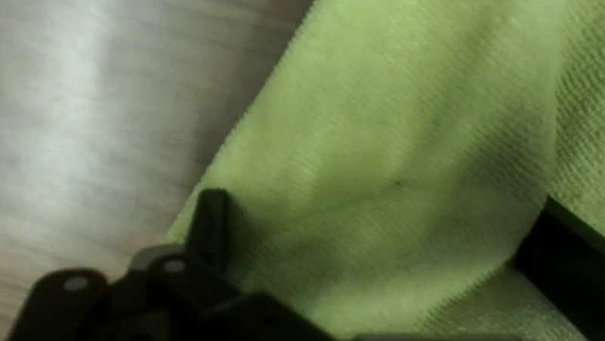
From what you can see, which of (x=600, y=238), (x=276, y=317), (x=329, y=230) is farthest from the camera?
(x=329, y=230)

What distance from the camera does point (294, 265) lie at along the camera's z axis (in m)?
0.16

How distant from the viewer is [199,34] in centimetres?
14.7

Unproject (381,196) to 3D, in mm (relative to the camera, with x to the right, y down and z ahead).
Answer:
(22, 7, 155)

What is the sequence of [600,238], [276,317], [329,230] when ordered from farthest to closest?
[329,230], [600,238], [276,317]

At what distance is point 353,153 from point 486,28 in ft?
0.15

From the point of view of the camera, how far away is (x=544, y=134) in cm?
14.6

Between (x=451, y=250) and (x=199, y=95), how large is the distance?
0.08 m

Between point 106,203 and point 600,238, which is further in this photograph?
point 106,203

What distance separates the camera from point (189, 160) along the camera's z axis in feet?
0.52

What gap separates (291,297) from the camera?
159 millimetres

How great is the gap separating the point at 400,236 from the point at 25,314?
94 mm

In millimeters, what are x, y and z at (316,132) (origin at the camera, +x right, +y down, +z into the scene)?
(4, -10, 150)

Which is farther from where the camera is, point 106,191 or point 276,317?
point 106,191

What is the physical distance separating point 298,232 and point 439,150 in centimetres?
4.5

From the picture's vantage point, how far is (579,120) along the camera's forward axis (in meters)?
0.15

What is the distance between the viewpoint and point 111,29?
14.5cm

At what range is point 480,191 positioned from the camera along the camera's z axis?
150 mm

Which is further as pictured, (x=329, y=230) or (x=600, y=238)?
(x=329, y=230)

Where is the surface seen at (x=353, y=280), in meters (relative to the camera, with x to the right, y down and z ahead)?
(0.014, 0.030, 0.156)

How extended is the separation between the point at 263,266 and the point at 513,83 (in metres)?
0.08

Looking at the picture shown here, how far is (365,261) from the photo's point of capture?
0.15m

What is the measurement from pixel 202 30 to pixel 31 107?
0.05 meters
